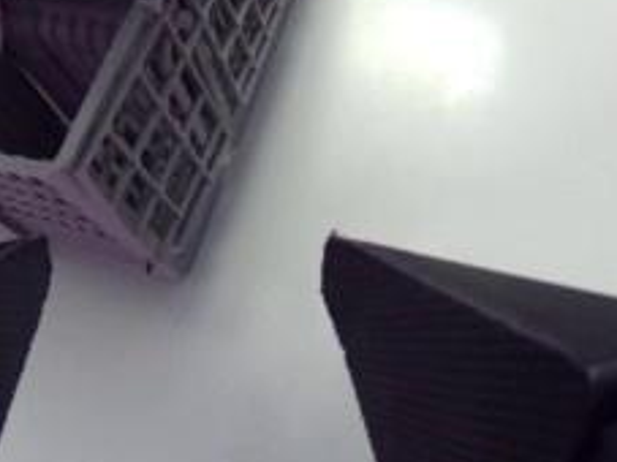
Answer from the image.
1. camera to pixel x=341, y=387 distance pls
22.6 centimetres
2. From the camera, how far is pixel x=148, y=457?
22.2 centimetres
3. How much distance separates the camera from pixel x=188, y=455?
22.1 centimetres
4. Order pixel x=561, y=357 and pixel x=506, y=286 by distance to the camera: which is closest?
pixel x=561, y=357
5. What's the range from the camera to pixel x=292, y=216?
24.9 centimetres
